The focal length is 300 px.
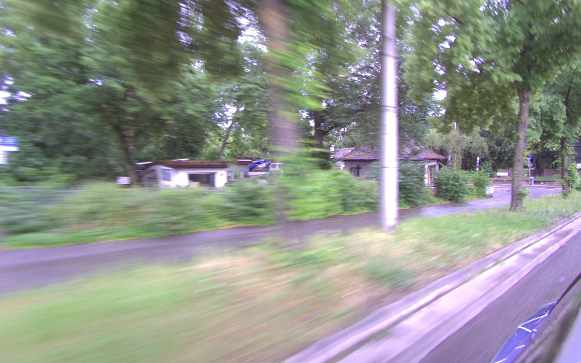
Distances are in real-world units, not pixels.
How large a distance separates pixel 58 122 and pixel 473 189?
2706 centimetres

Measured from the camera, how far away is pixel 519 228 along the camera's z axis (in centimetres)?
711

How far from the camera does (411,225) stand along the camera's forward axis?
6919mm

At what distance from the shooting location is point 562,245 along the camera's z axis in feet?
21.9

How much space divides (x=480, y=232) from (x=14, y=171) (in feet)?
66.9

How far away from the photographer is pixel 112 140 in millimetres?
19639

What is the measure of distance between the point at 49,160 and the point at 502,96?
2470 cm

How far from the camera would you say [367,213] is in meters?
10.9

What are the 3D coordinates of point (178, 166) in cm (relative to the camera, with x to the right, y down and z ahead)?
(-629, -64, 1748)

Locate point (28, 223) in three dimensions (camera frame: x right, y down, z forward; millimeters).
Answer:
(-5067, 863, 5908)

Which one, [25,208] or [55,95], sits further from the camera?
[55,95]

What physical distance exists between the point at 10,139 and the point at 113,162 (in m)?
4.82

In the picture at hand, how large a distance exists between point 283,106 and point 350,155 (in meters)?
27.2

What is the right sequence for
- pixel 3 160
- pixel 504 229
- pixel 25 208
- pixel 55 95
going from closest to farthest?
1. pixel 25 208
2. pixel 504 229
3. pixel 55 95
4. pixel 3 160

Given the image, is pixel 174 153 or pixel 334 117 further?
pixel 174 153

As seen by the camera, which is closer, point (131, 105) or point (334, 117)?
point (131, 105)

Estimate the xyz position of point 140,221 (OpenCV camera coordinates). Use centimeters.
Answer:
(-333, 95, 683)

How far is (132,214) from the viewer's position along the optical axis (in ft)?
22.5

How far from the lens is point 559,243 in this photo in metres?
6.52

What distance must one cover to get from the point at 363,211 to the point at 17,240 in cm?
946

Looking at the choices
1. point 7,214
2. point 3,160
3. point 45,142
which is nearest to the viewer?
point 7,214

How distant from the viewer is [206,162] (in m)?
19.6

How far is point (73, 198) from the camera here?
6.16 metres
